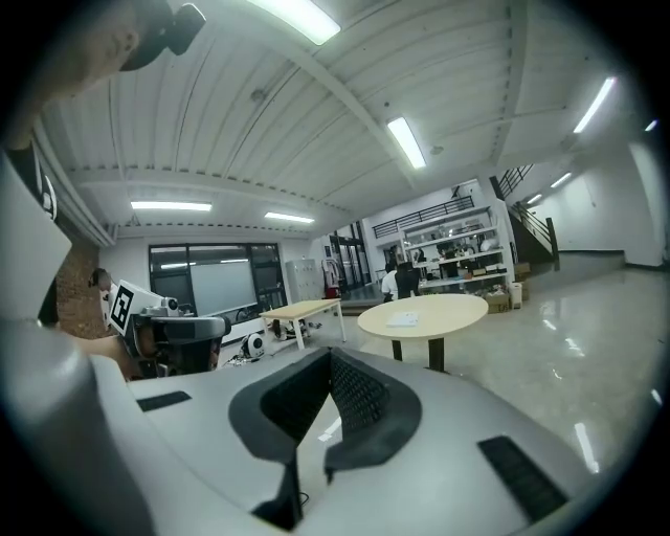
Weighing point (396, 345) against point (261, 358) for camera distance, the nearer is point (396, 345).
The range from the camera to point (220, 397) is 0.2 ft.
A string stretched from point (220, 397) to point (261, 358) would measure 9.9 ft.
